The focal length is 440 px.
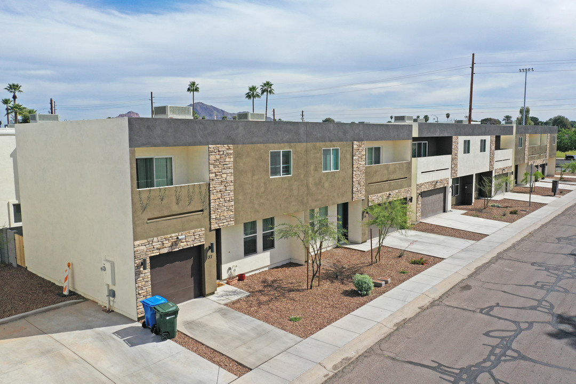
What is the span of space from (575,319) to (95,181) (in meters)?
16.3

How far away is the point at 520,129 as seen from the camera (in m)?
42.5

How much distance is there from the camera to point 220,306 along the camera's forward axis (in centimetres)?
1522

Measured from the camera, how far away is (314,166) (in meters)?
19.9

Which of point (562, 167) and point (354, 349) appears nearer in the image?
point (354, 349)

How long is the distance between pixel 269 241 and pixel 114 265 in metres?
6.94

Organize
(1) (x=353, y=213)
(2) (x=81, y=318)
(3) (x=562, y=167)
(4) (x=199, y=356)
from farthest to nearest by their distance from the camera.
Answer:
1. (3) (x=562, y=167)
2. (1) (x=353, y=213)
3. (2) (x=81, y=318)
4. (4) (x=199, y=356)

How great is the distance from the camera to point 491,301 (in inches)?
621

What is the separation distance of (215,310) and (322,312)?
364 centimetres

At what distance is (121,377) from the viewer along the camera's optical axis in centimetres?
1079

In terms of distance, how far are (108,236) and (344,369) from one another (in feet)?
28.6

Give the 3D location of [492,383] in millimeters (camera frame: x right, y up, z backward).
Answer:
(4899, -4580, -10500)

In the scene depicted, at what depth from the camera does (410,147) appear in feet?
88.0

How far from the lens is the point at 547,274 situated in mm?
18625

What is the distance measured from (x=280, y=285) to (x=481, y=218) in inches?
748

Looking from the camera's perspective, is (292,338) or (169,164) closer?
(292,338)

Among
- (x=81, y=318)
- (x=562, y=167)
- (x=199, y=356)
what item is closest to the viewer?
(x=199, y=356)

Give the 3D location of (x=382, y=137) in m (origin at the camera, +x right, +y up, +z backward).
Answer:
(5.25, 3.05, -24.47)

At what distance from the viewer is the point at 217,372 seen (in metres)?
11.1

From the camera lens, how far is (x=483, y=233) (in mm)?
26188

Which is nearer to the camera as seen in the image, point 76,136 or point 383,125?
point 76,136

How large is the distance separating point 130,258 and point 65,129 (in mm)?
5786

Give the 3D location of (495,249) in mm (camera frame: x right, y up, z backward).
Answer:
(10642, -2972, -22516)
